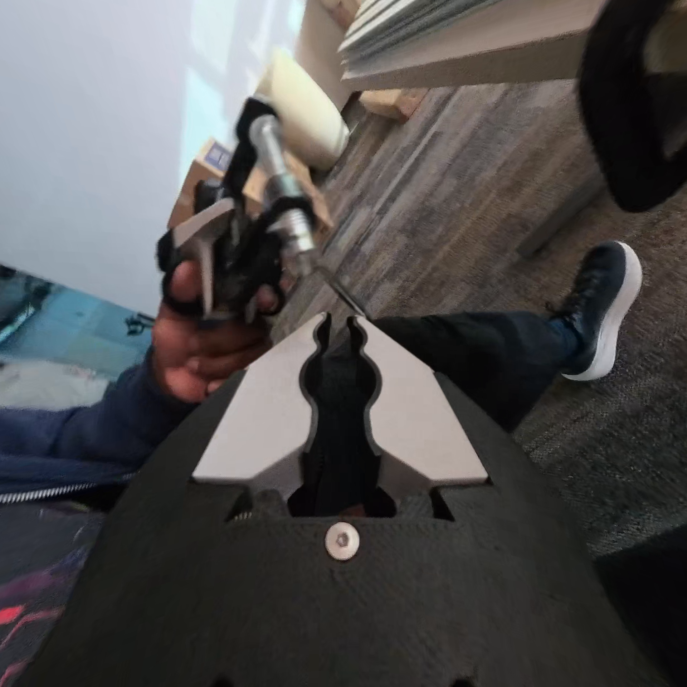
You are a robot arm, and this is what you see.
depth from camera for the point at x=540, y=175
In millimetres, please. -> 960 mm
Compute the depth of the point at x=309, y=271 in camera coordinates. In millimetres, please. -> 110 mm
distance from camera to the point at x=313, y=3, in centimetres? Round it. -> 243 cm
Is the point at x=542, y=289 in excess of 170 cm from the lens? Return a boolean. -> false
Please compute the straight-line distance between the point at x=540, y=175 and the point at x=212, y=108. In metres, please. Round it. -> 3.01 m
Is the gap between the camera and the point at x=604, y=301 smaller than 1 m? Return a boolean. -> true
